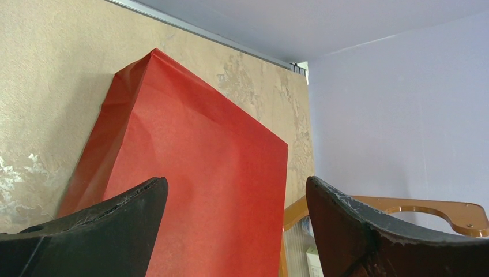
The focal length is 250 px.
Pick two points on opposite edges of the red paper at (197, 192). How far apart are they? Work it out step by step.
Physical size ≈ 25.4 cm
Edges: (96, 124), (280, 248)
Size in pixels = sqrt((280 - 96)^2 + (248 - 124)^2) = 222 px
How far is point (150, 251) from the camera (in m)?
0.124
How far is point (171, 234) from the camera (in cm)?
20.2
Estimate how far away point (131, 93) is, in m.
0.208
